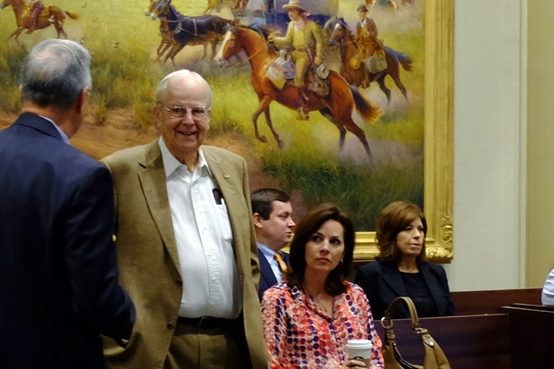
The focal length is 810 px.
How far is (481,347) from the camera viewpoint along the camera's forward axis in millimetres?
5676

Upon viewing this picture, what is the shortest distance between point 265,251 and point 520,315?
1878 millimetres

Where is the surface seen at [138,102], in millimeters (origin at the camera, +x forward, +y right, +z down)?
(6590, -1127, -671)

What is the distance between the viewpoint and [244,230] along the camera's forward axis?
3656 millimetres

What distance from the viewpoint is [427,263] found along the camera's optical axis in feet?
20.2

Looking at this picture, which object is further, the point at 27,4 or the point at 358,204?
the point at 358,204

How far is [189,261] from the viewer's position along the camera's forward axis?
346 cm

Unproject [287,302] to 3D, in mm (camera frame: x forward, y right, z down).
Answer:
(4336, 55, 633)

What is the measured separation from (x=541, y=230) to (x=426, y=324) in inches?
135

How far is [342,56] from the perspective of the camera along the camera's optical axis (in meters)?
7.41

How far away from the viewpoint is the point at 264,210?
5.83m

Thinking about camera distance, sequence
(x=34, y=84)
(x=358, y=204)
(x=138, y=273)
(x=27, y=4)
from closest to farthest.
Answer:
1. (x=34, y=84)
2. (x=138, y=273)
3. (x=27, y=4)
4. (x=358, y=204)

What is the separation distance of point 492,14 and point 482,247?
2.39 metres

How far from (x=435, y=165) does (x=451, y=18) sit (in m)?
1.46

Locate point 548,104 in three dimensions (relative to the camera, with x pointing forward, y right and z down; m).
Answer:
(8.21, 2.76, -0.81)

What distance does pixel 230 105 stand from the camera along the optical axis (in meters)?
6.96

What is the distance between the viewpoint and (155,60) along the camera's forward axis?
668 centimetres

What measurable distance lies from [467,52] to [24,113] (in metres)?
6.22

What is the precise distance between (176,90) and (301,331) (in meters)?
1.47

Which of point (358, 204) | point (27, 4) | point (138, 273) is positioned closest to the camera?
point (138, 273)

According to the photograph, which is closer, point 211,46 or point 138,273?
point 138,273

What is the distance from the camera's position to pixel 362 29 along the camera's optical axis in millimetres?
7551

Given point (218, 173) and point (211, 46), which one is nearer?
point (218, 173)
